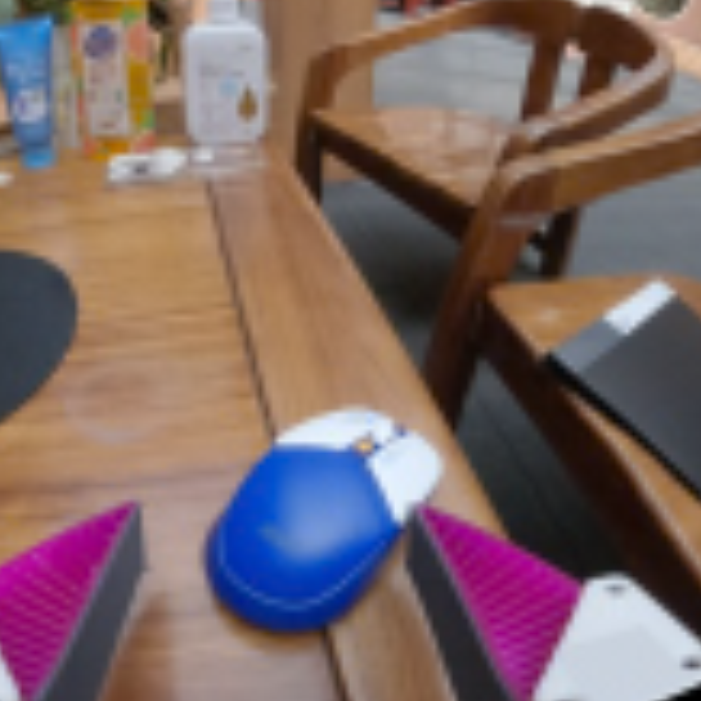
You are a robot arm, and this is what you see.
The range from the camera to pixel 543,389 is 586 mm.
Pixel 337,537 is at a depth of 185 mm.
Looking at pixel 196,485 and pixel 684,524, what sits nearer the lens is pixel 196,485.
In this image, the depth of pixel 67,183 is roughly 467 mm.
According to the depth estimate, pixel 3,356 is 277 mm from the camera.
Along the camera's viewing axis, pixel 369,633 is 188 mm out.
